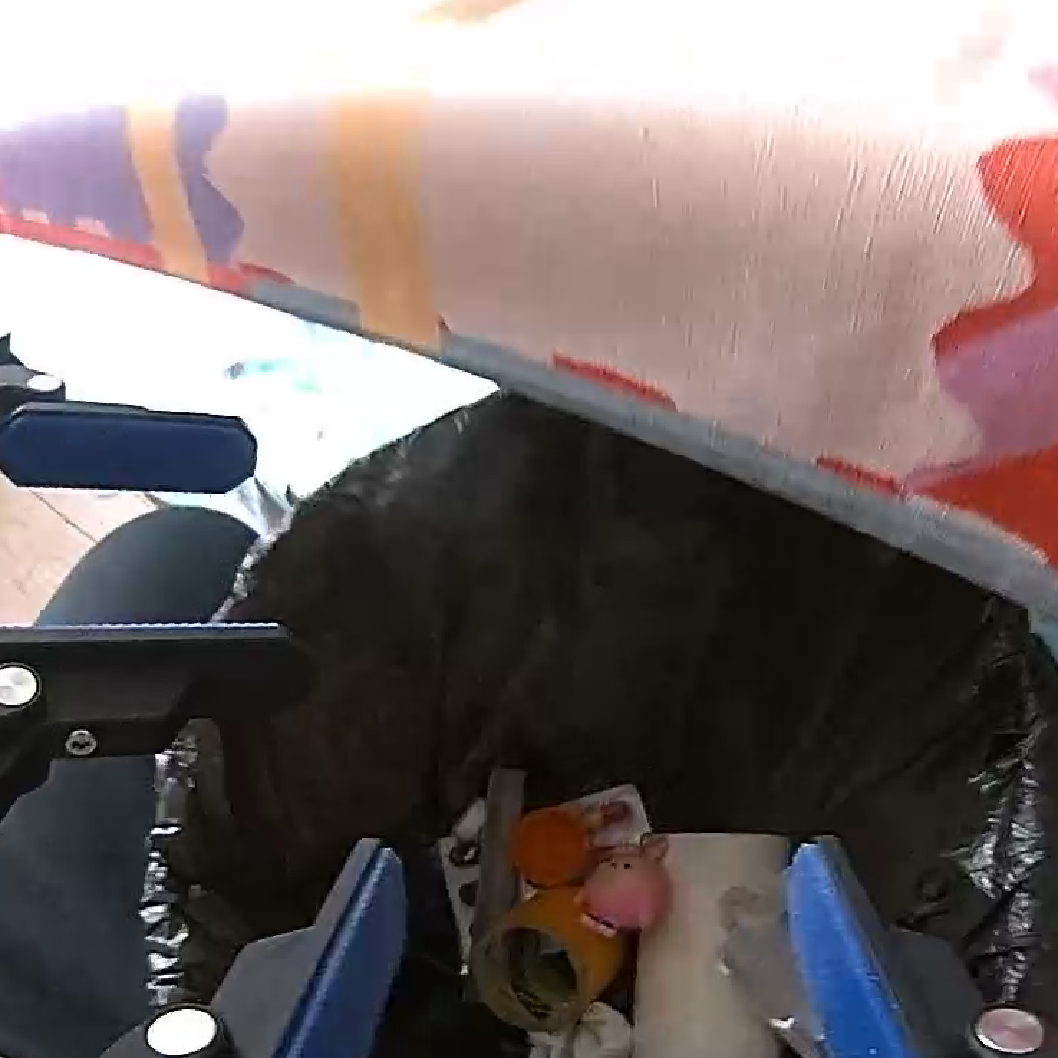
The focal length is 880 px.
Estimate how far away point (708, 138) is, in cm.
11.7
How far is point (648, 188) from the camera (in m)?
0.12
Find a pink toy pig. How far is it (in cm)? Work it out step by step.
Position in the image: (626, 890)
Opposite edges: (582, 883), (671, 883)
Size in pixels = 671 - 582 = 89 px
Actual size ~ 3.3 cm
Distance from the camera = focal length * actual size / size in pixels = 880 * 3.3 / 89 = 32.6 cm
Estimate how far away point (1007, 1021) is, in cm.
7.5
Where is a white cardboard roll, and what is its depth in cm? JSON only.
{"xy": [698, 1040], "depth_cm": 29.3}
